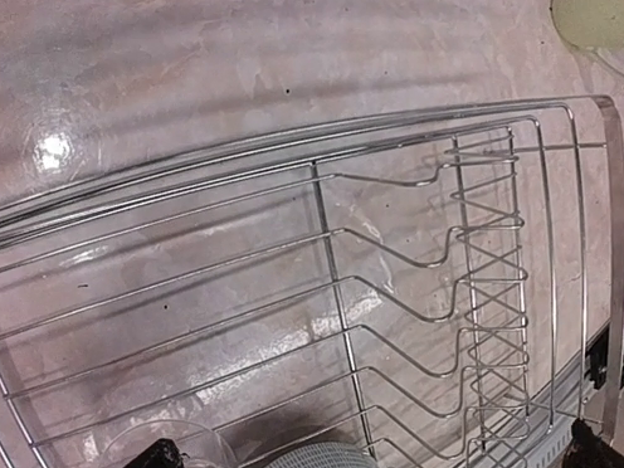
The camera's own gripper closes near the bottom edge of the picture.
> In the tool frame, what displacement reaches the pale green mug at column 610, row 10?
Right: 22.5 cm, up: 13.7 cm, forward: 32.6 cm
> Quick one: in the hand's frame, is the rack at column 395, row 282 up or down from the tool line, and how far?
Down: 7.4 cm
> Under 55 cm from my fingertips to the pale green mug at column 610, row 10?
Yes
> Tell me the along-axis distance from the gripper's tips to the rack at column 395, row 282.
20.6 cm
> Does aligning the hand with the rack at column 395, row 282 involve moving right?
Yes
